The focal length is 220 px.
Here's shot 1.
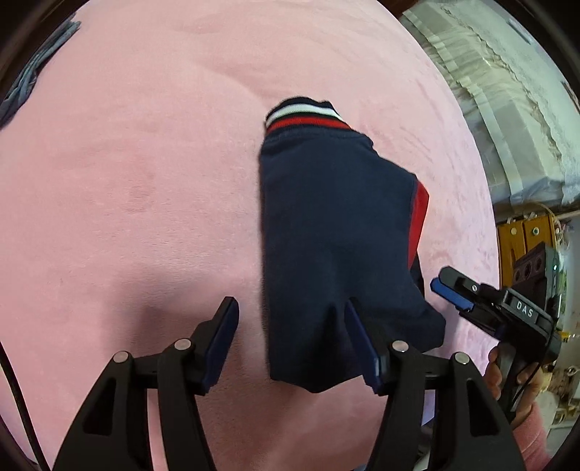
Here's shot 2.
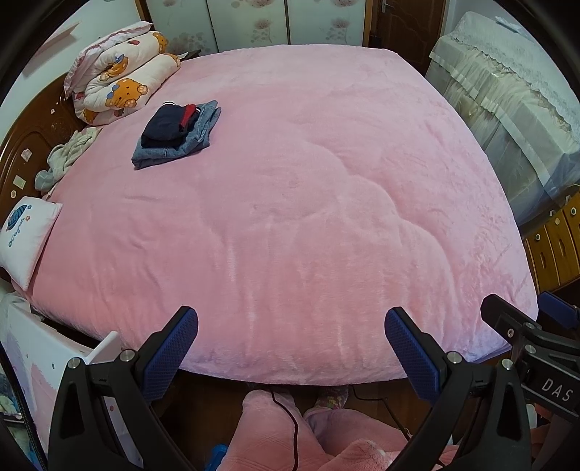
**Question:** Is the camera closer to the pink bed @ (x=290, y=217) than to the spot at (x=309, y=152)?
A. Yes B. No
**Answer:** A.

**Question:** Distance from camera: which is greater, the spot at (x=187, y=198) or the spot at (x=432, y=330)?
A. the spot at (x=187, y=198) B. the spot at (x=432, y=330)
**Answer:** A.

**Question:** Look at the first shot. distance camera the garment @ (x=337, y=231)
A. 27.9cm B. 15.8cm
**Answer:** B.

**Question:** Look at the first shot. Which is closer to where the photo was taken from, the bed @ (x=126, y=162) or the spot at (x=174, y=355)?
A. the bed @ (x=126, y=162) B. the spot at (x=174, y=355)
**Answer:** B.

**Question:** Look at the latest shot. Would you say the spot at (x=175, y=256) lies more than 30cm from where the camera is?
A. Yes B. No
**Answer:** A.

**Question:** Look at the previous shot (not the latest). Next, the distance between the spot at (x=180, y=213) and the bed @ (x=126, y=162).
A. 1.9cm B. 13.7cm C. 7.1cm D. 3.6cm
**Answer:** C.

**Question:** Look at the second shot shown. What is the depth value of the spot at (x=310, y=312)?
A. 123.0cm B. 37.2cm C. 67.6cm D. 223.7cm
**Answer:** B.

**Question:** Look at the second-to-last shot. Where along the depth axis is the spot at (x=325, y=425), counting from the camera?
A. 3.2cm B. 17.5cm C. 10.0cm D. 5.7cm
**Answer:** B.

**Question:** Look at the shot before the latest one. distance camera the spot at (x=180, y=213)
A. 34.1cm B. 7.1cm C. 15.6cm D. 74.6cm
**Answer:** C.

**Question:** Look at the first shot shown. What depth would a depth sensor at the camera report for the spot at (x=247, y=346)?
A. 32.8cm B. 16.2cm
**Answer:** B.

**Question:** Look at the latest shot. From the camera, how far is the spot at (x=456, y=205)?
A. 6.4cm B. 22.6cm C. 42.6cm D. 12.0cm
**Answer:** C.

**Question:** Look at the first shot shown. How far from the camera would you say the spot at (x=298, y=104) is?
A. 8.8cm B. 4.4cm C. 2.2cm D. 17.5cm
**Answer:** D.

